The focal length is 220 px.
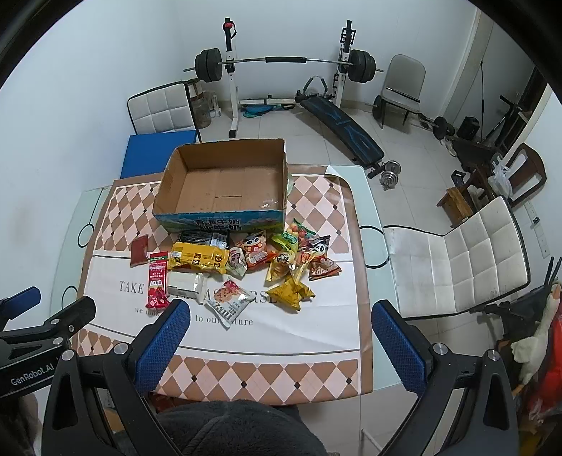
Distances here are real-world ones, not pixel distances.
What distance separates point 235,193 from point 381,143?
165.8 cm

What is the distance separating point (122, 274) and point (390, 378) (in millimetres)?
693

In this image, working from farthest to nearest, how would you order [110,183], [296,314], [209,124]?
[209,124] → [110,183] → [296,314]

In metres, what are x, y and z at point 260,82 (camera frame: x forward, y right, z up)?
(1.688, -0.188, 1.326)

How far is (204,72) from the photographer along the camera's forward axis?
4.136ft

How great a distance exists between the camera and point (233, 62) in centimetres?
132.9

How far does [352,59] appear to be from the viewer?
1276 mm

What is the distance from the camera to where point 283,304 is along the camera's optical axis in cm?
44.0

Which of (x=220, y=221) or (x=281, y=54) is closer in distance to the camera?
(x=220, y=221)

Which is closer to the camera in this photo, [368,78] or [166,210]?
[166,210]

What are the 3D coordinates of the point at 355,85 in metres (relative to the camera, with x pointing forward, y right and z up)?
(1.755, 0.723, 1.410)

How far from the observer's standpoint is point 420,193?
145.0 centimetres

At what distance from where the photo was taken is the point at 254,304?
1.448 feet

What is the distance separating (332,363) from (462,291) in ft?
1.925

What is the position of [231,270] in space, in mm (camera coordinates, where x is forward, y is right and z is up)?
(455, -104, -90)

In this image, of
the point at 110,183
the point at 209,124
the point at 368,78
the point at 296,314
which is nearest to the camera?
the point at 296,314

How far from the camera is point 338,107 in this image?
172.2cm

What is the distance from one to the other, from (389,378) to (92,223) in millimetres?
952

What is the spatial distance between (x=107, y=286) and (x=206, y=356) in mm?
340

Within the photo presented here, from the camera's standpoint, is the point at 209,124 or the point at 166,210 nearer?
the point at 166,210

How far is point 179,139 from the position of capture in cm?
99.1

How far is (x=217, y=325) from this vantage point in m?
0.416

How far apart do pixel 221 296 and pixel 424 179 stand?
5.864 feet
